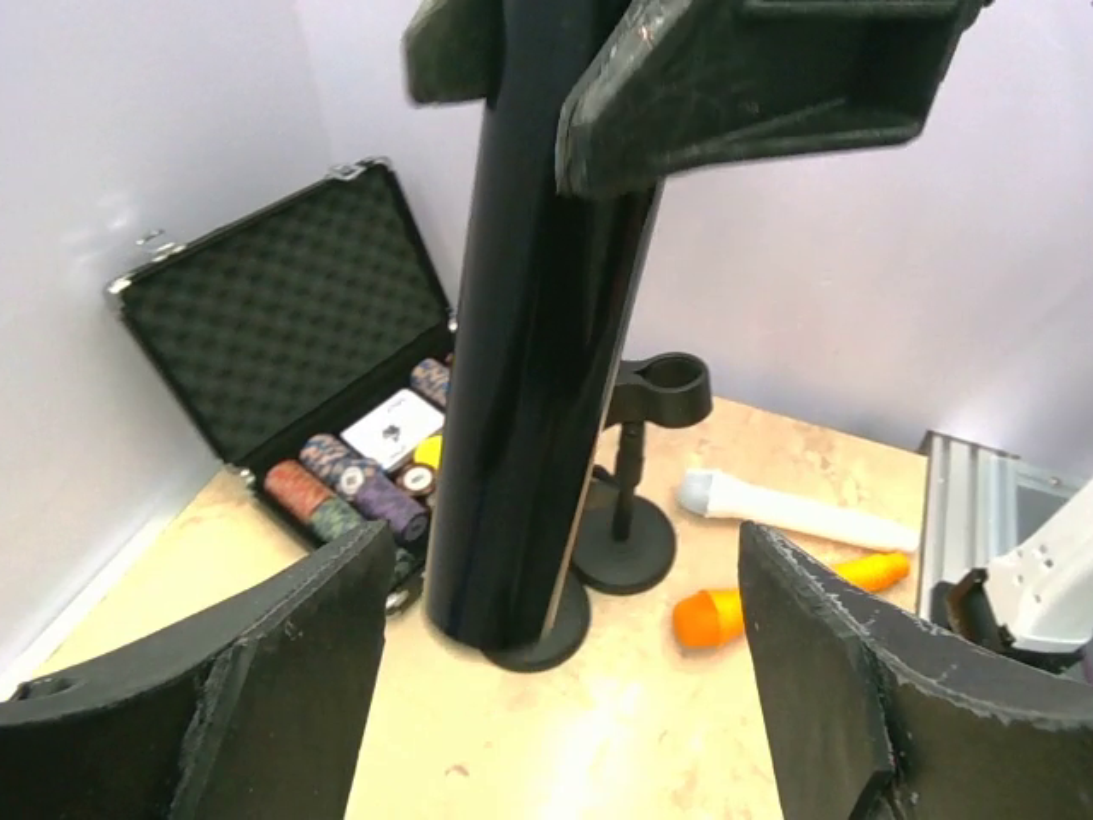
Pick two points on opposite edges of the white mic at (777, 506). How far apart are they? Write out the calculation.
Actual span ≈ 24.3 cm
Edges: (679, 487), (917, 534)
Span in pixels = √((917 − 679)² + (534 − 487)²) = 243 px
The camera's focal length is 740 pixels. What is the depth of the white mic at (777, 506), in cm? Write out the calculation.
Depth = focal length × actual span ÷ span in pixels = 740 × 24.3 ÷ 243 = 74.0 cm
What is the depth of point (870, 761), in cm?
7.8
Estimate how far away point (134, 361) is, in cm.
67.1
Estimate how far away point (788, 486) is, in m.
0.78
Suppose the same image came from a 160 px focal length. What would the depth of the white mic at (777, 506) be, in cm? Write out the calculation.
Depth = focal length × actual span ÷ span in pixels = 160 × 24.3 ÷ 243 = 16.0 cm
